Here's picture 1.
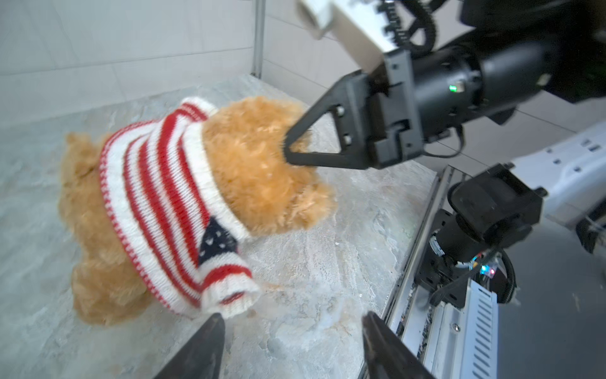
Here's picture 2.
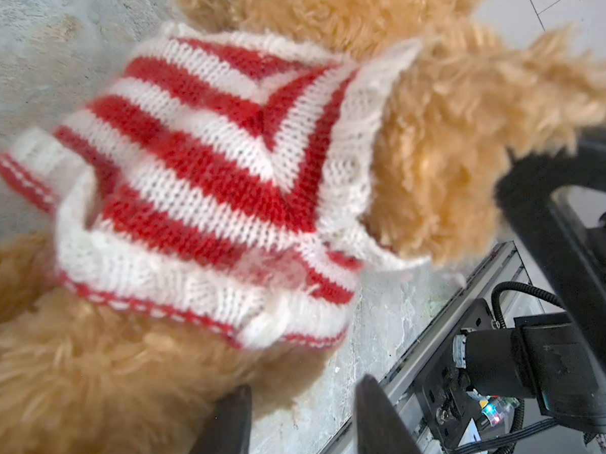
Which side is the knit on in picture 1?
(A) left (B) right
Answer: (A)
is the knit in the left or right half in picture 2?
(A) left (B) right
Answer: (A)
